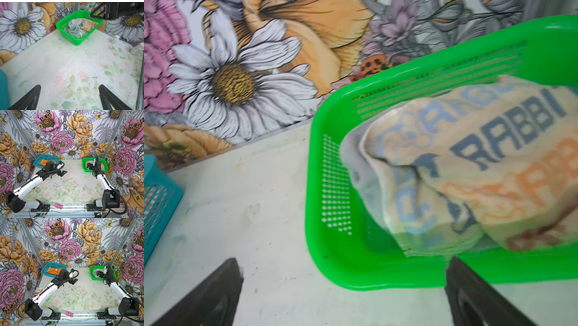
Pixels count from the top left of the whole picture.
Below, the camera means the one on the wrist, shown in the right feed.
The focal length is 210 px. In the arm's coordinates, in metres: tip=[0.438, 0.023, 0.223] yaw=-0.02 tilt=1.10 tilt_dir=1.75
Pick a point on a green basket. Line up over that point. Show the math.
Green basket: pixel (372, 275)
Where the gripper would land: (389, 284)
Offset right in the picture ≈ -0.016 m
Offset up in the picture ≈ 0.008 m
Picture right, in the arm's axes = (cos(yaw), sin(yaw)) = (cos(-0.02), sin(-0.02)) = (1.000, -0.020)
Picture up, in the arm's axes = (-sin(yaw), cos(yaw)) = (0.020, 1.000)
Move = offset right × picture right + offset up × picture up = -0.016 × (1.000, -0.020) + 0.008 × (0.020, 1.000) = (-0.016, 0.008) m
New position = tip + move = (0.438, 0.023) + (-0.016, 0.008) = (0.422, 0.031) m
Distance to move = √((-0.016)² + 0.008²) = 0.018 m
Lined up before moving (within 0.02 m)? 0.018 < 0.02, so yes
